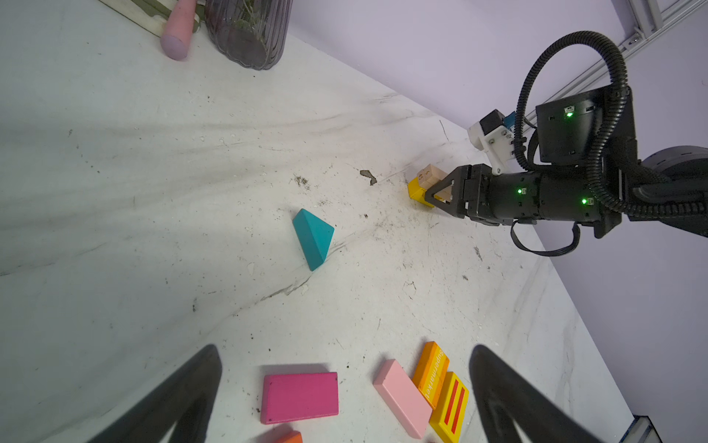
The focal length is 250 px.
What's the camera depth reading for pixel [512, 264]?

The depth is 0.522 meters.

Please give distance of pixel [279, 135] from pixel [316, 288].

They're about 0.192 meters apart.

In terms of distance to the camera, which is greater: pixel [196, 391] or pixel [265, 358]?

Pixel [265, 358] is further away.

